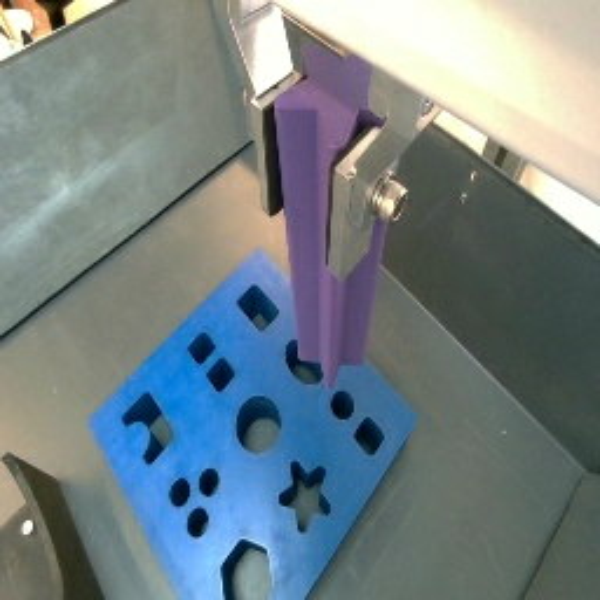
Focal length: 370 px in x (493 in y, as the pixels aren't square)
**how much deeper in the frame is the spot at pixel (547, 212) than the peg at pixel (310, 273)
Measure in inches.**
5.1

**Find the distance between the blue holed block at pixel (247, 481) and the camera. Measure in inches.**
12.8

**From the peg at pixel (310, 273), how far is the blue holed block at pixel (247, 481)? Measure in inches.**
8.3

